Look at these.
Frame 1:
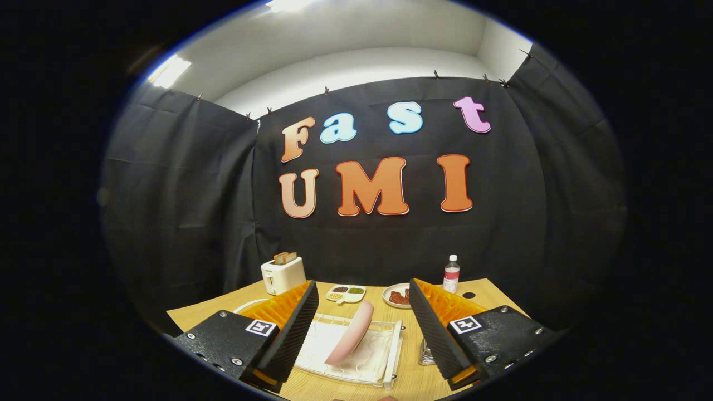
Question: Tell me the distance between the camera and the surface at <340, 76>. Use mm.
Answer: 961

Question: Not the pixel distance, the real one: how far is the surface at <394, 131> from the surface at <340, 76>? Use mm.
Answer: 711

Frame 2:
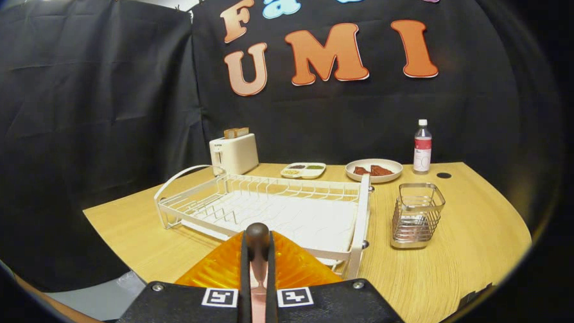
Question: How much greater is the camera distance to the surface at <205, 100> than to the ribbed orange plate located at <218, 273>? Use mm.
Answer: 1031

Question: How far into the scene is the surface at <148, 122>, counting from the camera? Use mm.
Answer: 887

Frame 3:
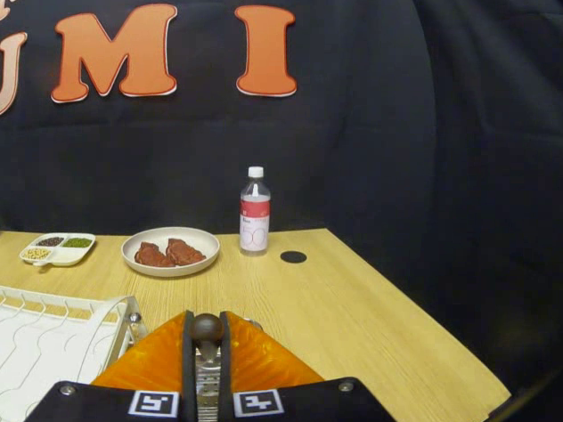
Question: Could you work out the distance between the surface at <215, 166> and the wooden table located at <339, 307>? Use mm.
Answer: 473

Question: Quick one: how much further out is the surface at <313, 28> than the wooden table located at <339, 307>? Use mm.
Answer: 229

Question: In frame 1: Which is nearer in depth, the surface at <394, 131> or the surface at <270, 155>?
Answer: surface at <394, 131>

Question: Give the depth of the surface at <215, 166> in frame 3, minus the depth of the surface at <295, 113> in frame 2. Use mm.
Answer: -234

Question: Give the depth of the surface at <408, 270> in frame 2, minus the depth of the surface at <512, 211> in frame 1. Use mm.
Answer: -437

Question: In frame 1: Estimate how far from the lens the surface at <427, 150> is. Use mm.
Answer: 788

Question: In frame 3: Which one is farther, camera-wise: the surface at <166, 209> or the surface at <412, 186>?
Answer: surface at <412, 186>

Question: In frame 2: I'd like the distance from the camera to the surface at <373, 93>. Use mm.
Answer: 752

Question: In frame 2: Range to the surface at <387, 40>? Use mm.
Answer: 647

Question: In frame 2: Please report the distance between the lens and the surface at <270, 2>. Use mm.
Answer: 784

